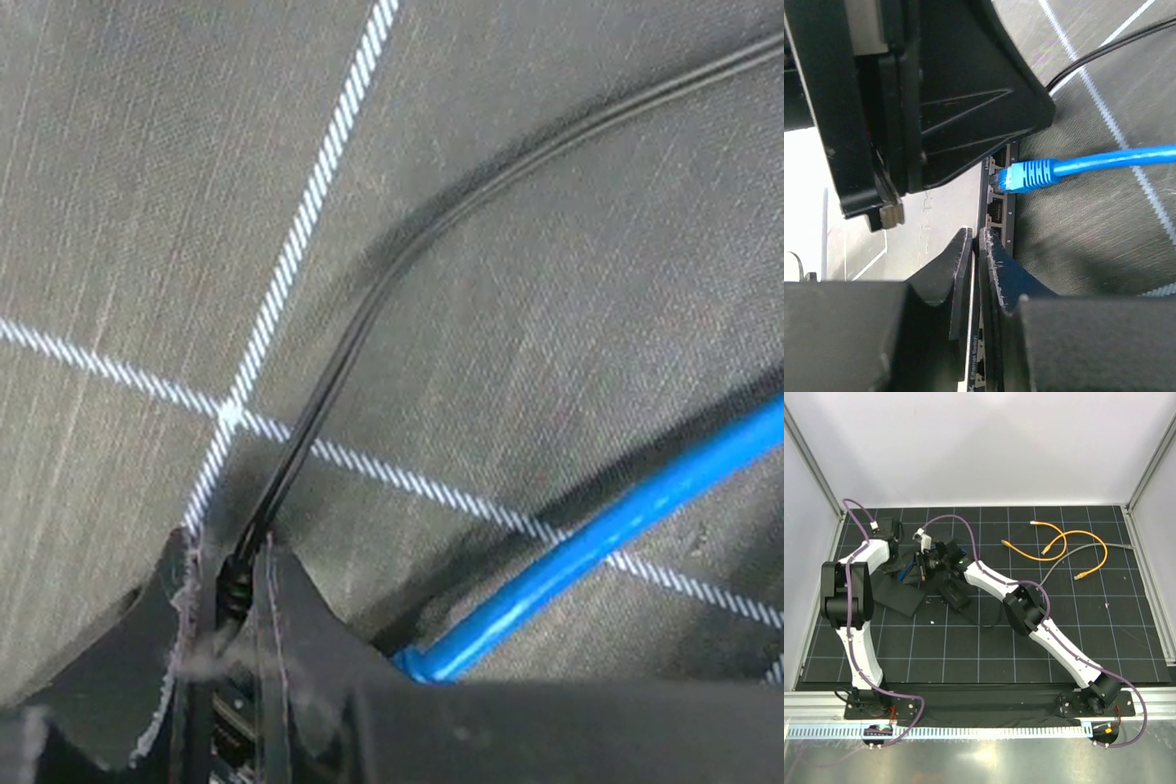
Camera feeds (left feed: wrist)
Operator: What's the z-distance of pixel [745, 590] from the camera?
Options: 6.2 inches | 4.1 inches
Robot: 6.2 inches
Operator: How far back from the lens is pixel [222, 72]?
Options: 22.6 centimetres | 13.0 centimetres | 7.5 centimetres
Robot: 13.0 centimetres
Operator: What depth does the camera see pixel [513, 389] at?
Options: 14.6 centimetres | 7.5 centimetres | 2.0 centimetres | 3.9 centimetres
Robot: 14.6 centimetres
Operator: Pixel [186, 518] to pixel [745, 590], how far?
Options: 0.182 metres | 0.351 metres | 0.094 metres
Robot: 0.094 metres
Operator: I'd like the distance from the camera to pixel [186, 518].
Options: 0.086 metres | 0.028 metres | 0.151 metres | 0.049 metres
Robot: 0.151 metres
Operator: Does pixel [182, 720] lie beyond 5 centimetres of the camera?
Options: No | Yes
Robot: Yes
